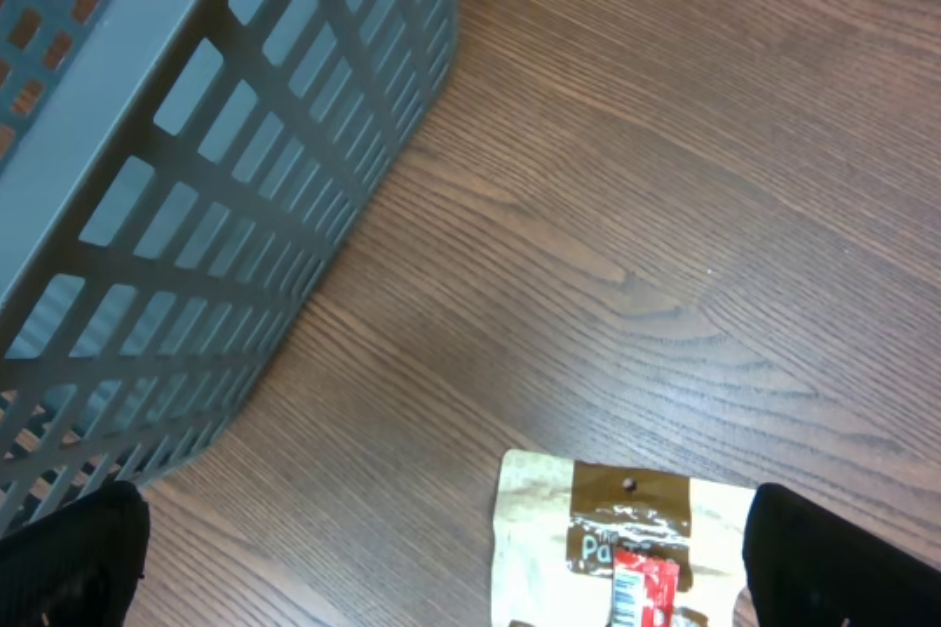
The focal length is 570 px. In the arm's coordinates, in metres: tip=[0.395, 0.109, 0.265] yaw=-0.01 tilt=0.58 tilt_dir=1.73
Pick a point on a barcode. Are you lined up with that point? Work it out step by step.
Barcode: pixel (629, 582)
Going straight down, the gripper lands at: (483, 416)
Gap right in the picture ≈ 0.082 m
Gap up in the picture ≈ -0.088 m
Picture right, in the arm's axes = (cos(yaw), sin(yaw)) = (cos(-0.01), sin(-0.01)) = (1.000, -0.010)
Picture up, in the arm's axes = (-sin(yaw), cos(yaw)) = (0.010, 1.000)
Move = gap right × picture right + gap up × picture up = 0.082 × (1.000, -0.010) + (-0.088) × (0.010, 1.000) = (0.081, -0.089) m
New position = tip + move = (0.395, 0.109) + (0.081, -0.089) = (0.476, 0.020) m
Length of the move = √(0.081² + (-0.089)²) = 0.120 m
Lined up (within 0.02 m)? 0.120 ≥ 0.02, so no
